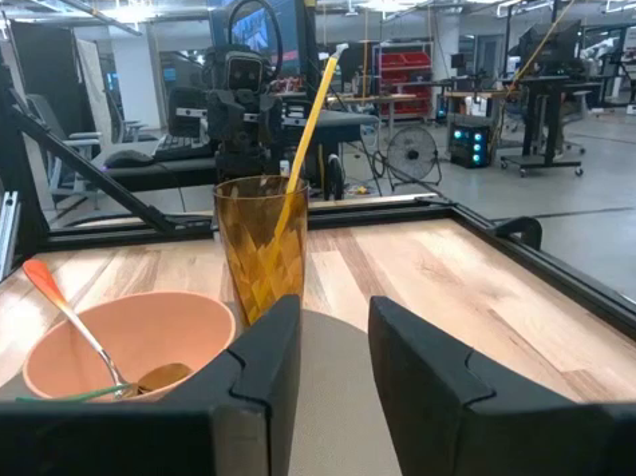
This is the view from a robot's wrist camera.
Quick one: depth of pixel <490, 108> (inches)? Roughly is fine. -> Estimated at 188 inches.
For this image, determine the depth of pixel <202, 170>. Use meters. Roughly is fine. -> About 1.05 meters from the camera.
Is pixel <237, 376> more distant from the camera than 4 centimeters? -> Yes.
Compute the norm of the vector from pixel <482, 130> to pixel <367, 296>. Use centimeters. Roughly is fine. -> Around 456 centimeters, point to point.
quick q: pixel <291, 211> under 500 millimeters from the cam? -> Yes.
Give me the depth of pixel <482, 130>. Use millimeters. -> It's about 4598 millimeters away.
